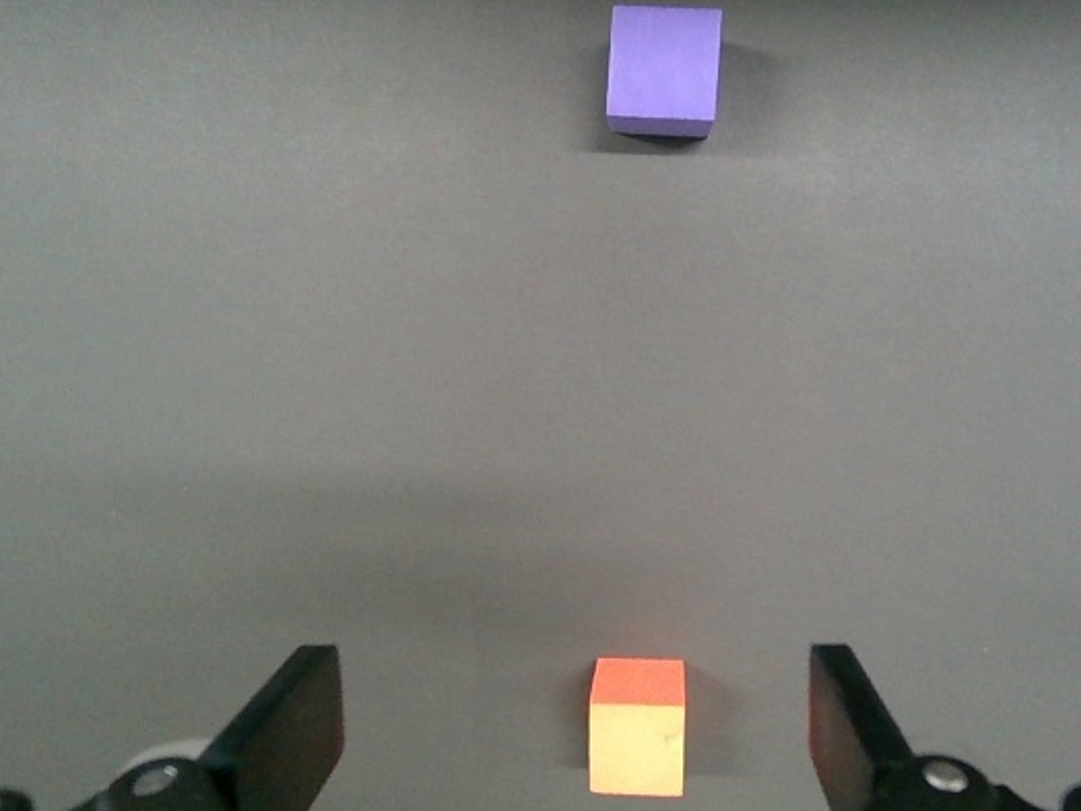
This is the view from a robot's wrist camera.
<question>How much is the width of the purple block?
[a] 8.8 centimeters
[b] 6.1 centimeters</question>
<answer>[b]</answer>
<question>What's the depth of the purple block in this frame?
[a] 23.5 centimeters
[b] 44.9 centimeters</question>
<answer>[b]</answer>
